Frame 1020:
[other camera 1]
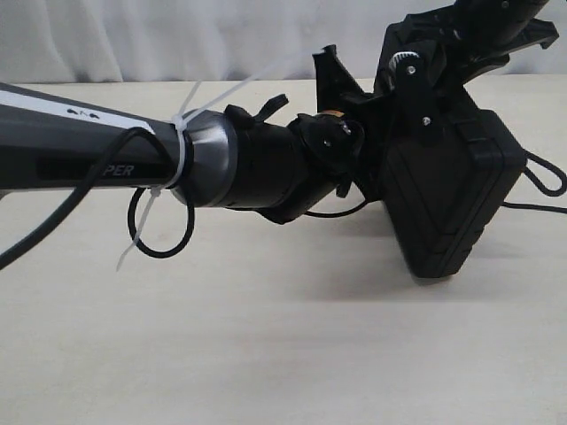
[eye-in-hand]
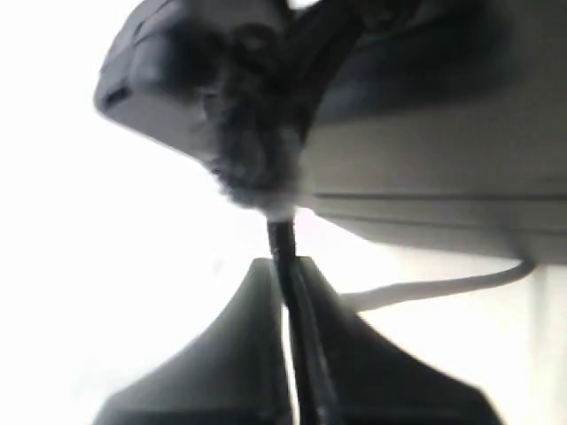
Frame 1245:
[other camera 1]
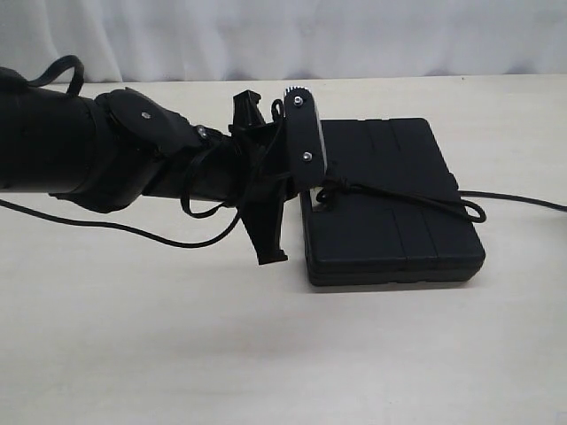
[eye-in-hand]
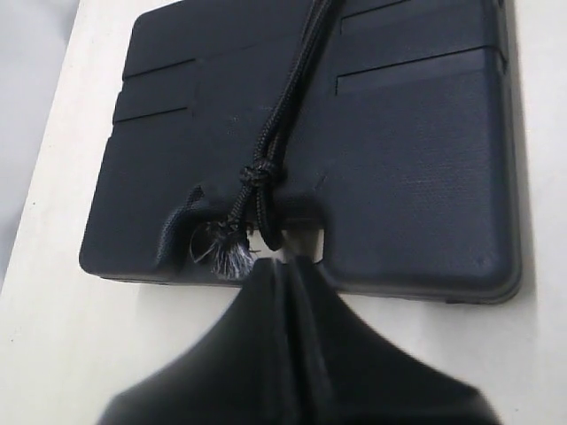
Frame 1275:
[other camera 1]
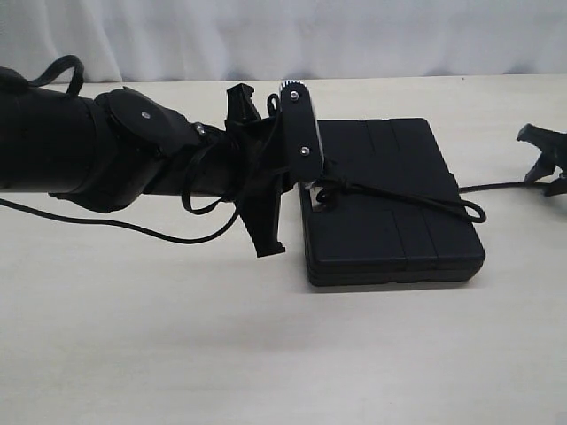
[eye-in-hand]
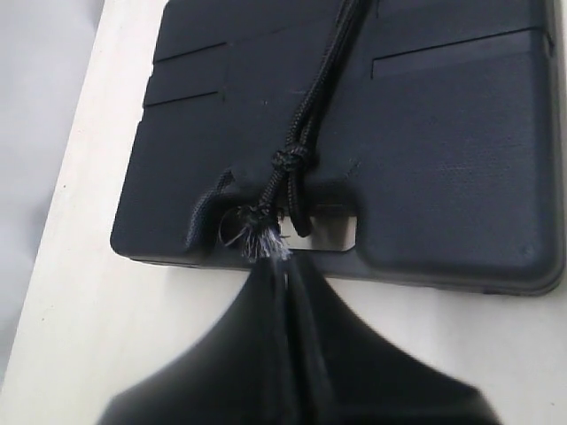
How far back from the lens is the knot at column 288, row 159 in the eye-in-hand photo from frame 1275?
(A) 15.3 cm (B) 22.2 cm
(B)
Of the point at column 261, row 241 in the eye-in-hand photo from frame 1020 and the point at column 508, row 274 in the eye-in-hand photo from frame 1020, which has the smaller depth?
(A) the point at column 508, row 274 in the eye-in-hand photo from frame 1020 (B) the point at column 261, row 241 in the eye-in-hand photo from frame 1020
(A)
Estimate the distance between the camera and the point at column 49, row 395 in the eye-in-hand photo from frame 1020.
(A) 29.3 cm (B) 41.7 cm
(B)
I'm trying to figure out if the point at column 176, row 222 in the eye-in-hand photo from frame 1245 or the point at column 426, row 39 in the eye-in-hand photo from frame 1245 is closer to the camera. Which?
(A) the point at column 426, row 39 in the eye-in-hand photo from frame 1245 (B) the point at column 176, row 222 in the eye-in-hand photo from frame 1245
(A)
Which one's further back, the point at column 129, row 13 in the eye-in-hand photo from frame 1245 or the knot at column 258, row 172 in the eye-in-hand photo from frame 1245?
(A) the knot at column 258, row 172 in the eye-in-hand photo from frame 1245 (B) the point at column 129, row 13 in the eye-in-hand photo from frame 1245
(B)
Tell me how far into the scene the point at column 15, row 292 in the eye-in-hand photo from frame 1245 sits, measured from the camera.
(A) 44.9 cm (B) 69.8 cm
(A)
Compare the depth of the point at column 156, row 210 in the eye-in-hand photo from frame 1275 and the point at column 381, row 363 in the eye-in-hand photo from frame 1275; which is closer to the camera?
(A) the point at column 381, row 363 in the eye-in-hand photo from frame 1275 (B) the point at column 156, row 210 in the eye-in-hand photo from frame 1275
(A)
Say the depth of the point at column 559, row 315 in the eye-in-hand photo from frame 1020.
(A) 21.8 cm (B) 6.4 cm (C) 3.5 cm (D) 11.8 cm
(A)
